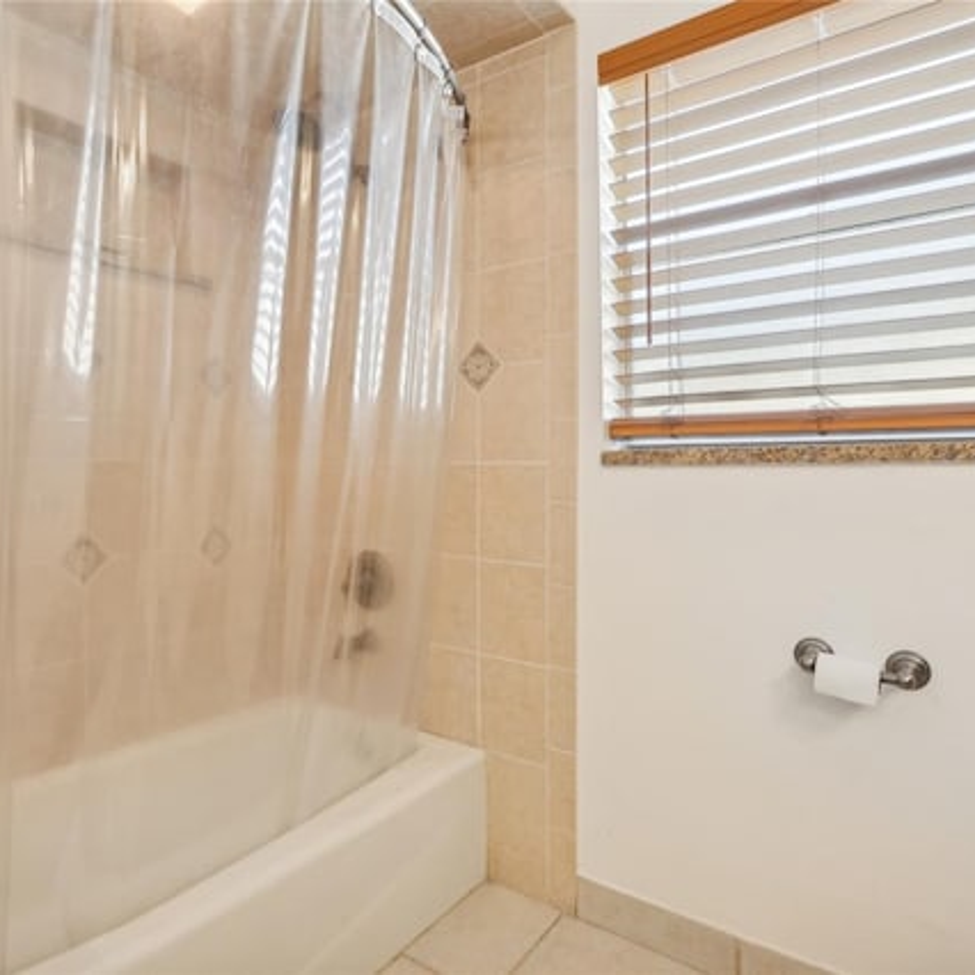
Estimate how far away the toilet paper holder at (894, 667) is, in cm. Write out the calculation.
Edges: (792, 654), (932, 673)
Physical size ≈ 23.0 cm
Apparent size = sqrt((932 - 792)^2 + (673 - 654)^2) = 141 px
Focal length ≈ 680 px
Depth = focal length * physical size / apparent size = 680 * 23.0 / 141 = 110.9 cm
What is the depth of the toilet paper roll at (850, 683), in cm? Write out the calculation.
Edges: (812, 674), (881, 691)
Physical size ≈ 11.4 cm
Apparent size = sqrt((881 - 812)^2 + (691 - 674)^2) = 71 px
Depth = focal length * physical size / apparent size = 680 * 11.4 / 71 = 109.2 cm
